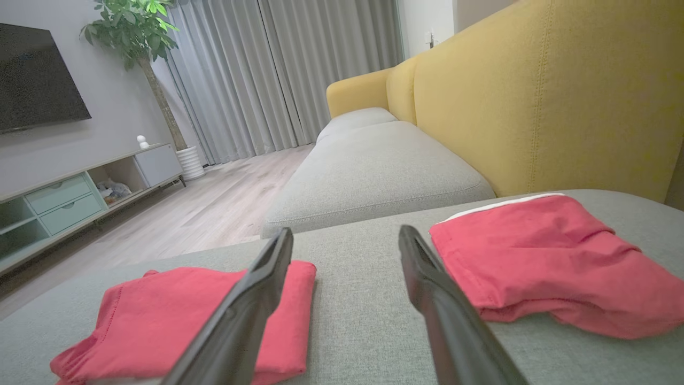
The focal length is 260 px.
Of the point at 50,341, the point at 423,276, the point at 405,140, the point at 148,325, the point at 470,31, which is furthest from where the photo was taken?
the point at 405,140

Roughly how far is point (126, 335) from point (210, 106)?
4.024 metres

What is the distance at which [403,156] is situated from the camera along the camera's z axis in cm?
75.3

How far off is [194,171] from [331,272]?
3.397 metres

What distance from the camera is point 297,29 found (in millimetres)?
3143

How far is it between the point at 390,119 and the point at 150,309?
5.616ft

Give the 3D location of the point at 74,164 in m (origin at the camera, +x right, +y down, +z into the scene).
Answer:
(-2.232, -0.405, 2.100)

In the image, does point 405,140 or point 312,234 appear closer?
point 312,234

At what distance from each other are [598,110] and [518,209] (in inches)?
13.29

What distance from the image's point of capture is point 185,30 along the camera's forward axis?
320.1 cm

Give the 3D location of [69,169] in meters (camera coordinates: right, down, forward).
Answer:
(-2.229, -0.358, 2.056)

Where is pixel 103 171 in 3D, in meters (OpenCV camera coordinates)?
(-2.162, -0.378, 2.315)

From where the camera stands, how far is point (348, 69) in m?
3.296

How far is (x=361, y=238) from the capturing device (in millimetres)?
375

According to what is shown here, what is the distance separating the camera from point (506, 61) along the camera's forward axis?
49.5 cm

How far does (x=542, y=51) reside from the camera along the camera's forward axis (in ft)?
1.391

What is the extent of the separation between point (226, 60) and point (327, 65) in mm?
1299

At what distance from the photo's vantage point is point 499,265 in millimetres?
213

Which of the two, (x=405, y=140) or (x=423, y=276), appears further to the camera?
(x=405, y=140)

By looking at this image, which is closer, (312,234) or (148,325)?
(148,325)

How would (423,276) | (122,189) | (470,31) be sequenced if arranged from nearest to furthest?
1. (423,276)
2. (470,31)
3. (122,189)

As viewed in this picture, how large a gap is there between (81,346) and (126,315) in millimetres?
40

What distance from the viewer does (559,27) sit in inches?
15.81
